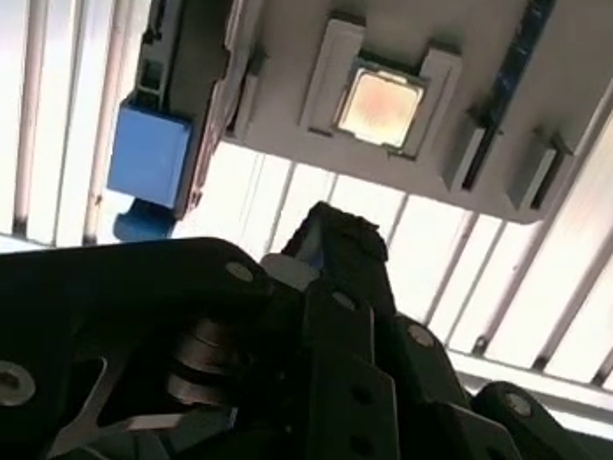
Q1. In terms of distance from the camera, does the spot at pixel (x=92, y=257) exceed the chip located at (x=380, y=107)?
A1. no

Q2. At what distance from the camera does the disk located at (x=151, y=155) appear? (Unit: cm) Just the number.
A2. 20.1

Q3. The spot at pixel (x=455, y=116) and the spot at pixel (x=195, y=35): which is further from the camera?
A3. spot at pixel (x=455, y=116)

